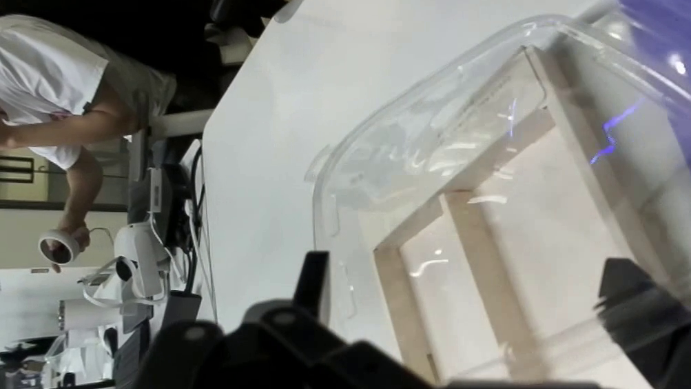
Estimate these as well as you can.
What depth does the camera see the person at [52, 83] at?
The person at [52, 83] is at a depth of 1.305 metres.

how far away is the point at [194, 120] from the camera in this shot
By my estimate, the point at [194, 120] is 1.485 metres from the camera.

Is the point at [235, 41] or is the lid at [397, 145] the farther one from the camera?
Comparing the point at [235, 41] with the lid at [397, 145], the object at greater depth is the point at [235, 41].

